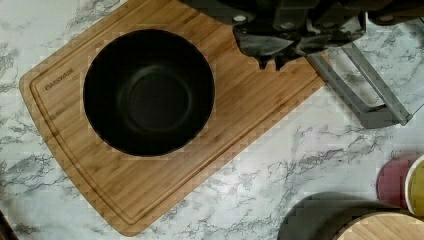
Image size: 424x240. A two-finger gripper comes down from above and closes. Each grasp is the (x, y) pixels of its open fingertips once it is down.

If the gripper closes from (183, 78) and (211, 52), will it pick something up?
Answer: Yes

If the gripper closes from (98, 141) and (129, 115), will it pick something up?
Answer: Yes

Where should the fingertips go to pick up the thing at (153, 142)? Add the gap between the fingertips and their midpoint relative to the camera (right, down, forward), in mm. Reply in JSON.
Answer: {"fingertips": [[183, 82], [216, 68]], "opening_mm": 51, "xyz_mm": [-23, -58, 433]}

